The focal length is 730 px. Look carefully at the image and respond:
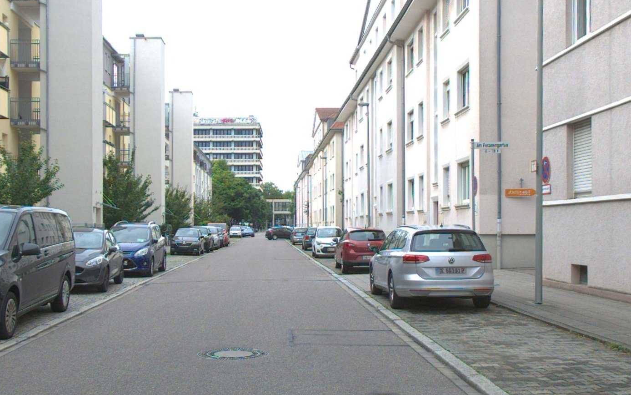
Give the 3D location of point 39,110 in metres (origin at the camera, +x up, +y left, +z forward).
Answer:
(4.65, 15.52, 40.82)

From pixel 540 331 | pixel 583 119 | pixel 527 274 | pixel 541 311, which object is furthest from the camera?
pixel 527 274

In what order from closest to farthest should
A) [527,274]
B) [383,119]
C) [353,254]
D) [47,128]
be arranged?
[527,274] < [353,254] < [47,128] < [383,119]

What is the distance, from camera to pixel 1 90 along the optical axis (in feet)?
107

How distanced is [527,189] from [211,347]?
16.4 metres

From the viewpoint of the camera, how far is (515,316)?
12.0 metres

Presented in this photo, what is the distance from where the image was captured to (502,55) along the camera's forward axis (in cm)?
2344

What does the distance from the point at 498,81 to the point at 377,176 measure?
765 inches

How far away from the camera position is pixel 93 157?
119 feet

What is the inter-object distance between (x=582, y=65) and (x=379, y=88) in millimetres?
27114

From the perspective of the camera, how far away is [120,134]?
6339cm

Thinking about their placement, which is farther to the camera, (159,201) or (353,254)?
(159,201)

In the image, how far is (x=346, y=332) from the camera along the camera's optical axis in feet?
33.8

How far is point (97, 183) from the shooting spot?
37298mm

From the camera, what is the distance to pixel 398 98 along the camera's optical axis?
36.2 m

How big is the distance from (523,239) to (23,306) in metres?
16.4

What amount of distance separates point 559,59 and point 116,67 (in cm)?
5227

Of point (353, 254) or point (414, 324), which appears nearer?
point (414, 324)

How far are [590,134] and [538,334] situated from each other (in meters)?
6.32

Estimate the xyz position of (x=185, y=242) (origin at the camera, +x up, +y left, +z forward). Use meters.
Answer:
(-2.37, 7.21, 40.50)

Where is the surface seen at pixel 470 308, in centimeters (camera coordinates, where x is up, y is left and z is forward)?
(-187, -275, 1308)

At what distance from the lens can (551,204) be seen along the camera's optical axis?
16.6 metres

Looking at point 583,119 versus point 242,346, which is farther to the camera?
point 583,119
